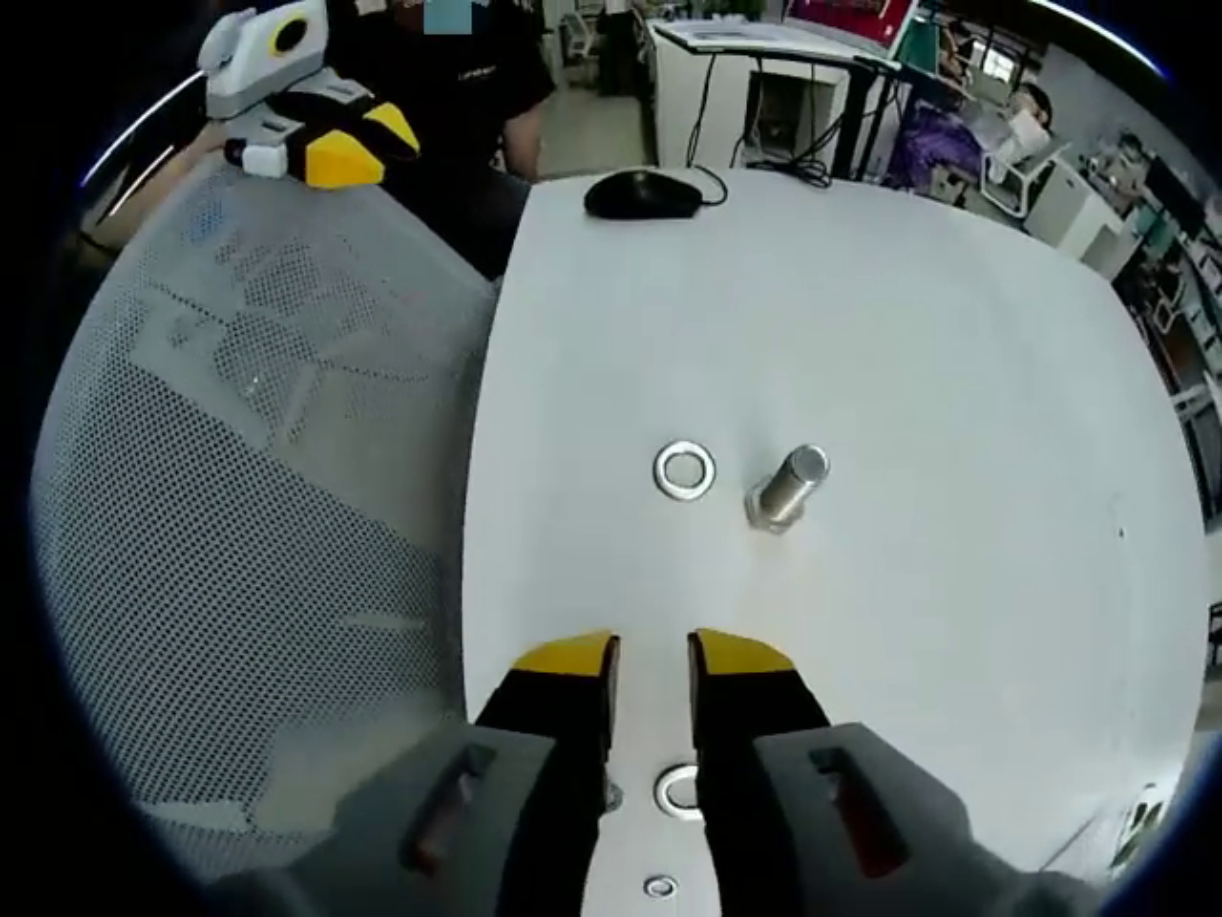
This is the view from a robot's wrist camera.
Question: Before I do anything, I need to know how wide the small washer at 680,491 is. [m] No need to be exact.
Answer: 0.04

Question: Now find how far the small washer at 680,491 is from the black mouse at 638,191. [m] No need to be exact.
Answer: 0.29

